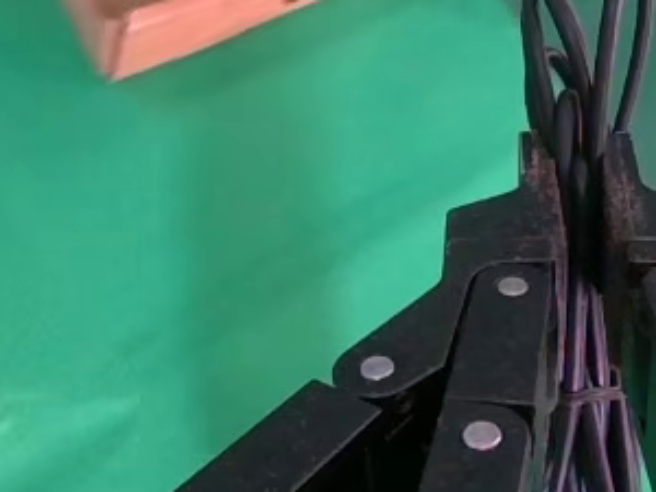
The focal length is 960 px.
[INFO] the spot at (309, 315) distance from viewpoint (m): 0.40
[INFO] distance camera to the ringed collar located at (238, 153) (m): no ringed collar in this image
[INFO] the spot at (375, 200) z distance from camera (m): 0.42
